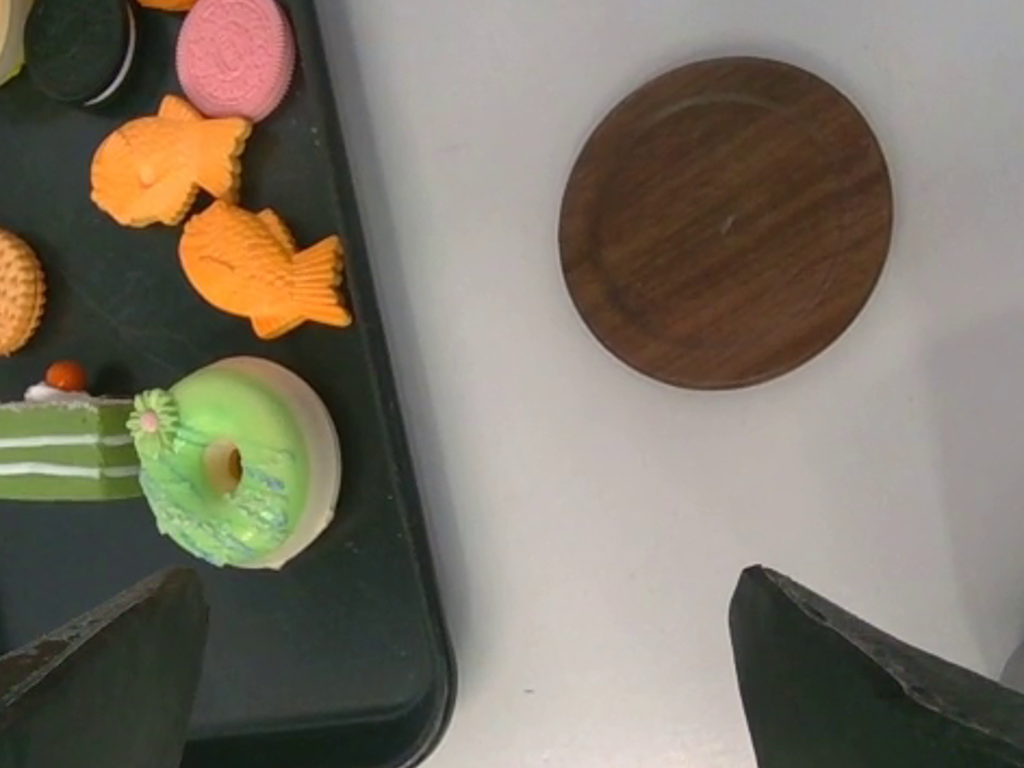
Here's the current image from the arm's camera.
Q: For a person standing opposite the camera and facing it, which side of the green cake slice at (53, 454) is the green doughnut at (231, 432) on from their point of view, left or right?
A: left
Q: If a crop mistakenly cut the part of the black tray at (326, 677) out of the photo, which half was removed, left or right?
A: left
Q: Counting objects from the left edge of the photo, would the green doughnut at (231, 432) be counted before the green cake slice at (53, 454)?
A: no
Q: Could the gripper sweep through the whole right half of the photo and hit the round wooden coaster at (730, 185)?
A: yes
